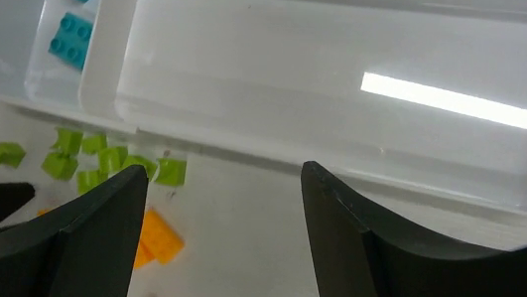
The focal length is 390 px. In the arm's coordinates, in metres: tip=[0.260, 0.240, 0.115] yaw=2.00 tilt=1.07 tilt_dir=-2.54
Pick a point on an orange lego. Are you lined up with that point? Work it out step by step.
Orange lego: at (159, 237)
Spot straight below the gripper: (276, 177)
Gap right in the picture ≈ -0.075 m
Gap up in the picture ≈ -0.036 m
Picture right, in the arm's axes = (cos(yaw), sin(yaw)) = (cos(2.00), sin(2.00)) = (-0.416, 0.909)
Picture up, in the arm's axes = (-sin(yaw), cos(yaw)) = (-0.909, -0.416)
Move = gap right × picture right + gap up × picture up = -0.075 × (-0.416, 0.909) + (-0.036) × (-0.909, -0.416) = (0.064, -0.053) m
Target = tip + move = (0.260, 0.240) + (0.064, -0.053) = (0.324, 0.187) m
Distance to move = √(0.064² + (-0.053)²) = 0.083 m
Lined up (within 0.02 m)? 0.083 ≥ 0.02, so no
